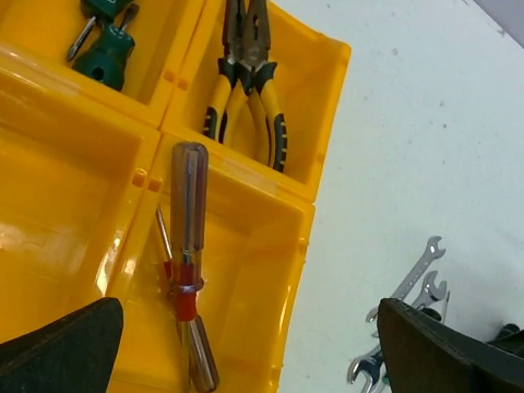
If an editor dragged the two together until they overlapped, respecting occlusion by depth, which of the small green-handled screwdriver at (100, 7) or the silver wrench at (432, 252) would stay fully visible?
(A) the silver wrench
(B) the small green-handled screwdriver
(B) the small green-handled screwdriver
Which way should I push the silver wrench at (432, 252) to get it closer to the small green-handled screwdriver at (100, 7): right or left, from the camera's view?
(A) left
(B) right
(A) left
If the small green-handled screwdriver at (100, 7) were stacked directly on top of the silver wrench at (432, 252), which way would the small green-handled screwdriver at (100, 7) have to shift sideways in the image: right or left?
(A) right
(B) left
(A) right
